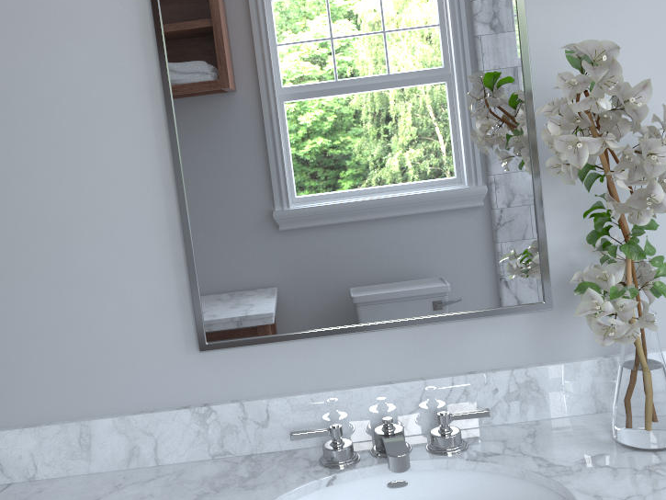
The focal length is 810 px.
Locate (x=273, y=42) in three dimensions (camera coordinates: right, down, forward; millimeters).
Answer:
(-112, -388, 1509)

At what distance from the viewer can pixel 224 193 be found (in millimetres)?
1548

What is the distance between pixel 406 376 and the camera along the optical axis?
5.40ft

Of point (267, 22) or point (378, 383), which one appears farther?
point (378, 383)

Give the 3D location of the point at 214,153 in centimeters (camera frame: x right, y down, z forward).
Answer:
(-23, -18, 154)

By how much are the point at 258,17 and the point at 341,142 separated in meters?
0.28

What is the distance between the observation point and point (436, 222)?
1574 millimetres

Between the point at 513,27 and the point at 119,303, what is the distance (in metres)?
0.92

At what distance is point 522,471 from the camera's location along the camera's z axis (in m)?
1.45

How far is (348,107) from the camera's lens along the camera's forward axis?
1.53 metres

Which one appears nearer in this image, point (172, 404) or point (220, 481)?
point (220, 481)

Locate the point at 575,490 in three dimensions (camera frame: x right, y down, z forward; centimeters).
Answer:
(39, 39, 135)

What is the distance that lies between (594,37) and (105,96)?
3.10 feet

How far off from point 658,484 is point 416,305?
1.69 feet

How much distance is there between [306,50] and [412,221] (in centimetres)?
38

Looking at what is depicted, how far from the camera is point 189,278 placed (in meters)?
1.57

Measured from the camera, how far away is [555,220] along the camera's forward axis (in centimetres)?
161

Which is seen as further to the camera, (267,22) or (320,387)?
(320,387)

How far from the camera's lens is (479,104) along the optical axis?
5.06 ft

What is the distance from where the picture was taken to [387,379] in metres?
1.64

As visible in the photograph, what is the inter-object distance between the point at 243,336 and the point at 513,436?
0.55 meters
